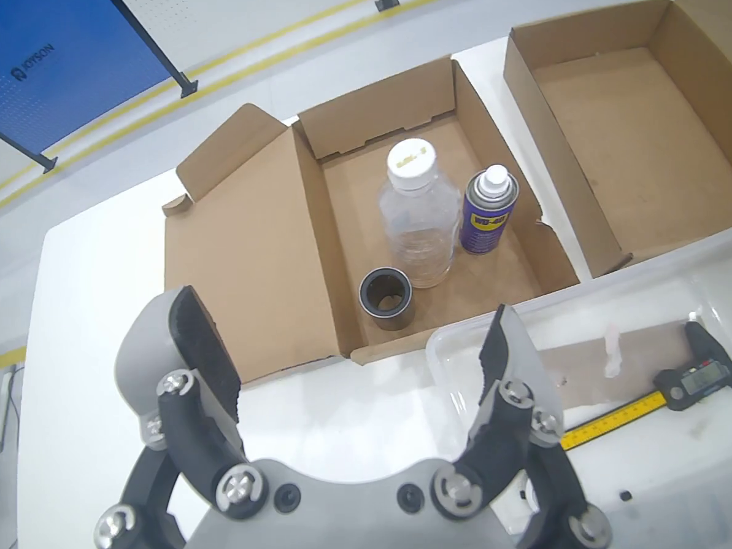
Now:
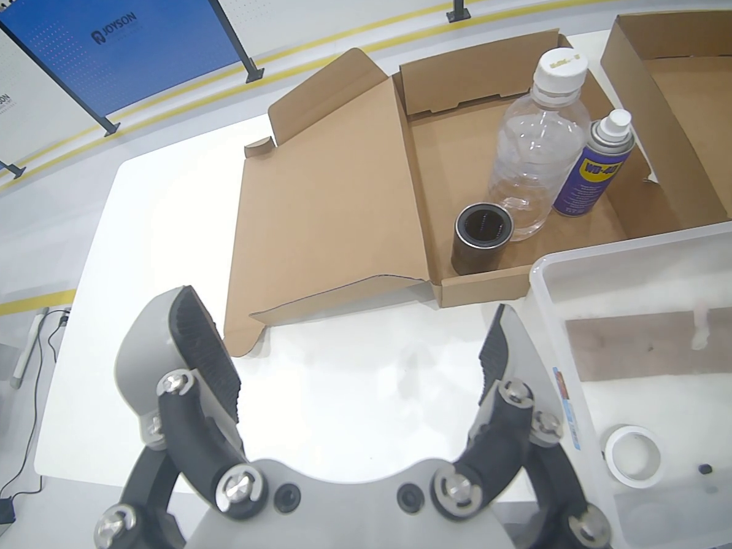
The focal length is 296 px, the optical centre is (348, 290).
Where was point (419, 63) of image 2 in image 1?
[316, 110]
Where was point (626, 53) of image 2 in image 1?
[522, 67]
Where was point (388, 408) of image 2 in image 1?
[327, 470]
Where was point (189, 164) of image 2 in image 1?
[112, 228]
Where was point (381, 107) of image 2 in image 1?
[283, 161]
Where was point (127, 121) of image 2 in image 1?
[64, 154]
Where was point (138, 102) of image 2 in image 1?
[73, 132]
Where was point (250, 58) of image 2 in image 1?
[181, 72]
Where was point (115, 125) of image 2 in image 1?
[53, 160]
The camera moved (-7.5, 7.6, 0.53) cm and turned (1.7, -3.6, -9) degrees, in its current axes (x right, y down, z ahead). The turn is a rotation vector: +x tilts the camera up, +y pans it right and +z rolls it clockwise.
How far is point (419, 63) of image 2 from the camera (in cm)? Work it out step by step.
In image 1: (316, 110)
Lens distortion: too large to triangulate
Depth ≈ 37.5 cm
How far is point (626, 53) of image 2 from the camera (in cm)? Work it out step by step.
In image 1: (522, 67)
Lens distortion: too large to triangulate
Depth ≈ 31.9 cm
